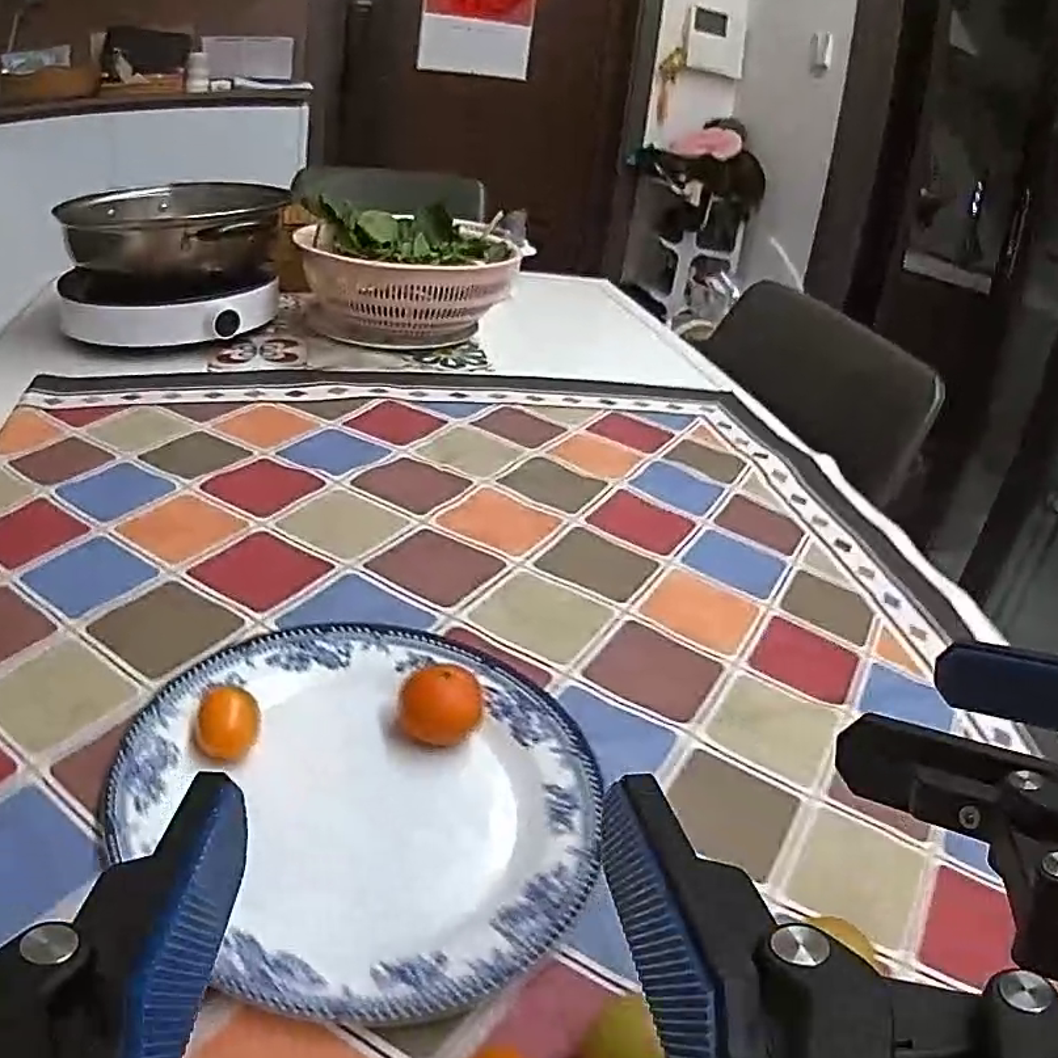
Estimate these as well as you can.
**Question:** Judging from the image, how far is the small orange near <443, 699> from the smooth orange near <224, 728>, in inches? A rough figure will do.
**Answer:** That's roughly 4 inches.

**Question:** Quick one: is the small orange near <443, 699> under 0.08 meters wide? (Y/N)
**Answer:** Y

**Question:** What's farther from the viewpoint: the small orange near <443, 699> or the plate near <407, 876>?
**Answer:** Probably the small orange.

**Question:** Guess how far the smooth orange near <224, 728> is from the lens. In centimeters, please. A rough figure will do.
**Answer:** 35 centimeters, roughly.

